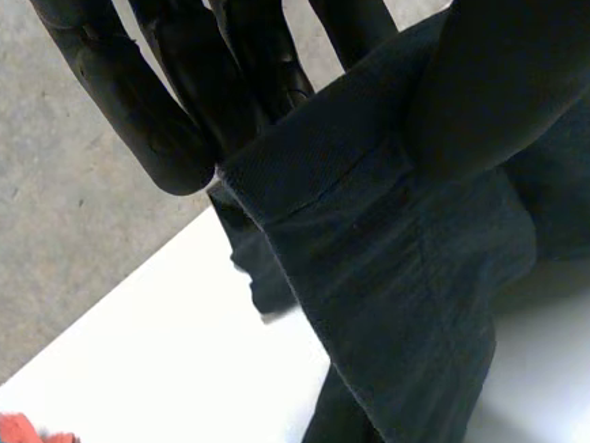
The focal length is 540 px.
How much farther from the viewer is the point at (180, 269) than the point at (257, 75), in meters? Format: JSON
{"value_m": 0.411}
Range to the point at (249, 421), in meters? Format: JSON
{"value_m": 0.319}
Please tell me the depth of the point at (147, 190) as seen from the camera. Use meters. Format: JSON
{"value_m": 0.622}
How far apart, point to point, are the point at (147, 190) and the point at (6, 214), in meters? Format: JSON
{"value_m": 0.147}
